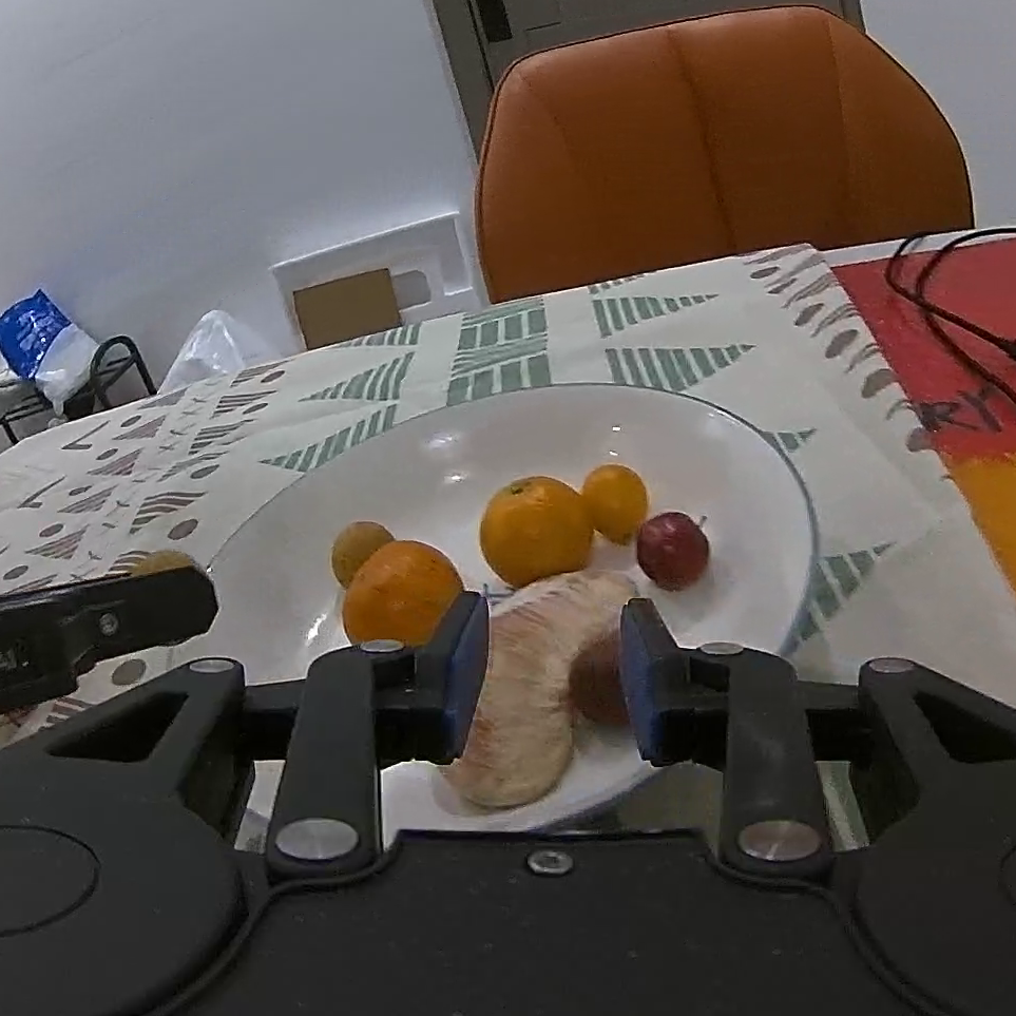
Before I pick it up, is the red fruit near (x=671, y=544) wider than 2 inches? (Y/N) N
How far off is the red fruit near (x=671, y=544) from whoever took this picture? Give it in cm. Around 23.6 centimetres.
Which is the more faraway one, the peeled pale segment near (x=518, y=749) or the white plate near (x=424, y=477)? The white plate is further away.
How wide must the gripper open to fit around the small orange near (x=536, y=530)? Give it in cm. About 3.6 centimetres, judging by the image.
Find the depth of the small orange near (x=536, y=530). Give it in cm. Somewhere near 24.8 centimetres.
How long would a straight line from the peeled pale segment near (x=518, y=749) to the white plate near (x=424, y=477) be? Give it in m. ~0.139 metres
